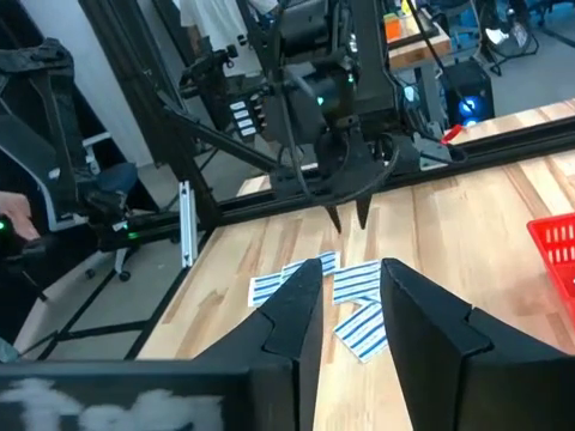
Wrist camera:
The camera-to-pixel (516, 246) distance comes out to 0.432 m.
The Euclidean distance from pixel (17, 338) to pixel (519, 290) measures 2.932 m.
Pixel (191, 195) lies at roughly 0.728 m from the camera.
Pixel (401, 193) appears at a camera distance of 0.624 m.
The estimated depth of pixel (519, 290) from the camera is 0.381 m.
